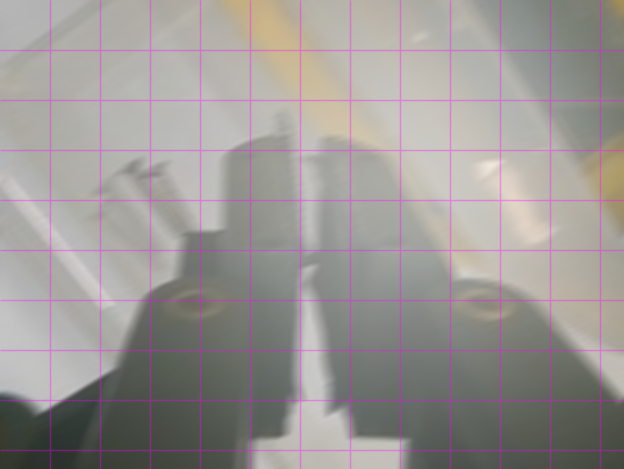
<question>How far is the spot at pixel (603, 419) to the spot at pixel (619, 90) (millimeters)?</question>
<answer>177mm.</answer>
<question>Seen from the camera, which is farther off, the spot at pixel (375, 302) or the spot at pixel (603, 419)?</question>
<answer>The spot at pixel (375, 302).</answer>
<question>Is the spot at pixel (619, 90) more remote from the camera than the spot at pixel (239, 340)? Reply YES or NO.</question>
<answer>YES.</answer>
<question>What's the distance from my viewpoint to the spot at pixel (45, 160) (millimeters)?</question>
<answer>279mm.</answer>
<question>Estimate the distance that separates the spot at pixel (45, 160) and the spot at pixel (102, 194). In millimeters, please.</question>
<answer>28mm.</answer>
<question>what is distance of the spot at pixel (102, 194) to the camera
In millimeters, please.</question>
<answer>287mm.</answer>
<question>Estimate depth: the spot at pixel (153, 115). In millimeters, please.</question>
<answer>288mm.</answer>
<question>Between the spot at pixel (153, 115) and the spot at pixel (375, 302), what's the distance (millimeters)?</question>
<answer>227mm.</answer>
